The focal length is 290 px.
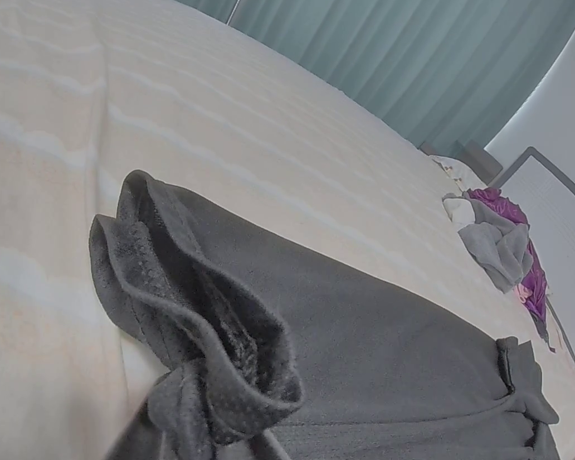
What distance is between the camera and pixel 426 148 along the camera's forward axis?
176.8 centimetres

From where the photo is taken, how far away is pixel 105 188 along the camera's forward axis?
0.410 ft

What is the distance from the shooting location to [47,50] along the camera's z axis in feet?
0.558

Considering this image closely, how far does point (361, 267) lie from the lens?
231 millimetres

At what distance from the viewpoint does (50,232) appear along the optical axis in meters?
0.090

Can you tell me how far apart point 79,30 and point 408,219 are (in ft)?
1.599

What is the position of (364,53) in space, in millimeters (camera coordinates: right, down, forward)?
(447, -895, 1405)

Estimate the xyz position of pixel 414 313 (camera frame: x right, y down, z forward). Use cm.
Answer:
(9.6, 6.0, 21.4)

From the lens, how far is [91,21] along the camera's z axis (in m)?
0.285

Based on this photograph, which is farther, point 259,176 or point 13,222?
point 259,176

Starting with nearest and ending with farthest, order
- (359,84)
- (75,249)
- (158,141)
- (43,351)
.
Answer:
1. (43,351)
2. (75,249)
3. (158,141)
4. (359,84)

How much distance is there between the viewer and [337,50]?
1.387 metres

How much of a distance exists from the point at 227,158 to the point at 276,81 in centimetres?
41.4

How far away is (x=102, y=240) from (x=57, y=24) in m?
0.339

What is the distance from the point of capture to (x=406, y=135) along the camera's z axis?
1722 mm

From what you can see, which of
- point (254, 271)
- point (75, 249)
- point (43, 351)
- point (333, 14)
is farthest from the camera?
point (333, 14)

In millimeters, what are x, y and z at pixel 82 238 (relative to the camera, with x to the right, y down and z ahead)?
(-84, 4, 99)

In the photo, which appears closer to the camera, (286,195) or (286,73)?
(286,195)

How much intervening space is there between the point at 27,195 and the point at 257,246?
0.380ft

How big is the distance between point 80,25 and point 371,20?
1.477m

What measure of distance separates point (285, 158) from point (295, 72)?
0.683 m

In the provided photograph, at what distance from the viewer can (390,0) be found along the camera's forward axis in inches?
48.48
